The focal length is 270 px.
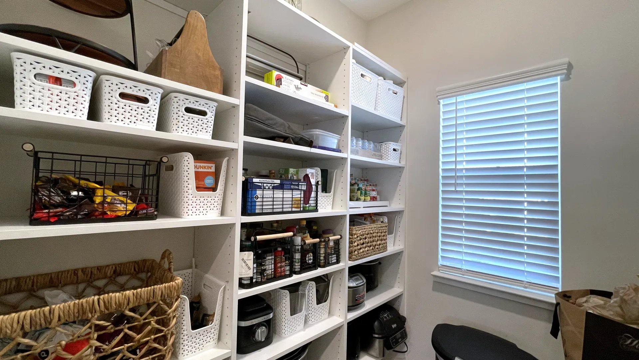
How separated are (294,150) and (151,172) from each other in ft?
2.02

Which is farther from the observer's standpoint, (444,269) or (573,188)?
(444,269)

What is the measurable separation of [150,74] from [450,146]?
5.56 ft

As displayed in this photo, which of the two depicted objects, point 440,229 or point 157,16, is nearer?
point 157,16

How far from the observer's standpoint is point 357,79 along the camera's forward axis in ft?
5.24

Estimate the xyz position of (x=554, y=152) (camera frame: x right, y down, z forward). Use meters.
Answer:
(1.25, -0.15, 1.46)

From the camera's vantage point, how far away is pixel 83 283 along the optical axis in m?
0.98

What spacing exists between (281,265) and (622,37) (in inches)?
76.6

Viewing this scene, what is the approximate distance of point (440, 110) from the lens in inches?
73.4

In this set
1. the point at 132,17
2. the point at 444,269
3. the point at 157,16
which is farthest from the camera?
the point at 444,269

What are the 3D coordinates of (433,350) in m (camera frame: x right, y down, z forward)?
(0.77, 1.15, 1.86)

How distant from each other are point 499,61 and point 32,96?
2095mm

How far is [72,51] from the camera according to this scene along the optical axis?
0.77 metres

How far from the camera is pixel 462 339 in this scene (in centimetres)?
144

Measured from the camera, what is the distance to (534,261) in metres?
1.50

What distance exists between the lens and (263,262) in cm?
115

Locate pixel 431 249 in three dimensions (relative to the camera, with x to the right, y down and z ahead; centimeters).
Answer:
(76, 48, 188)

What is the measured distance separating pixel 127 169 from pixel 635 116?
2254 millimetres

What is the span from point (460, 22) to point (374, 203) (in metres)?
1.32

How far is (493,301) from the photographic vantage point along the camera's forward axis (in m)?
1.62

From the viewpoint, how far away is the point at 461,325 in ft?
5.50

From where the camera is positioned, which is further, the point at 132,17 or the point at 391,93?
the point at 391,93

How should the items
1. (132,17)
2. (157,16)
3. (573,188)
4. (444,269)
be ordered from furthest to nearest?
(444,269) > (573,188) > (157,16) > (132,17)
